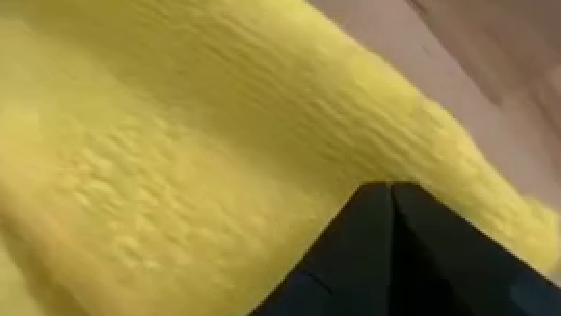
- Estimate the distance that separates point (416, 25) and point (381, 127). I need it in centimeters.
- around 5 centimeters
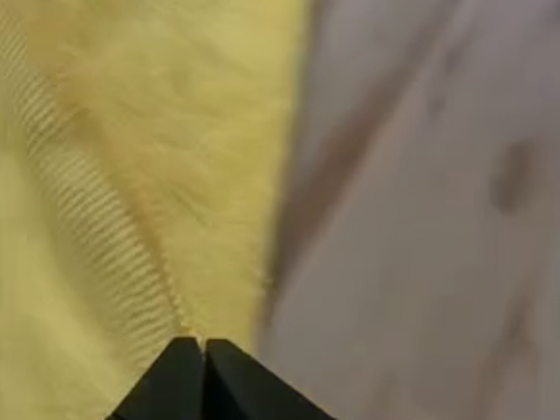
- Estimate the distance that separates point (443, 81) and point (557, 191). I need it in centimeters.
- around 8 centimeters
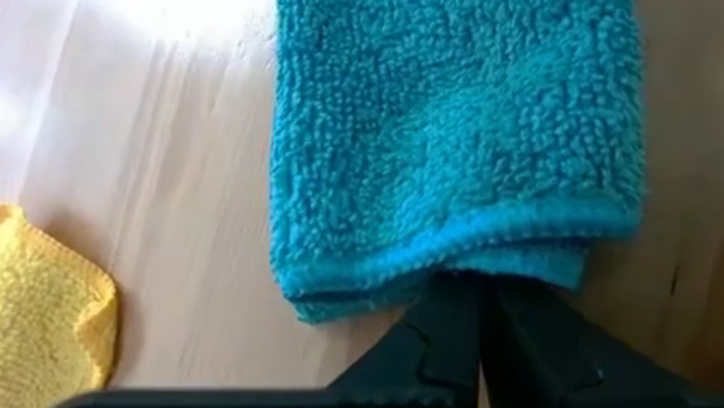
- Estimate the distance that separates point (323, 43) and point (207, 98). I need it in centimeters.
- around 6 centimeters
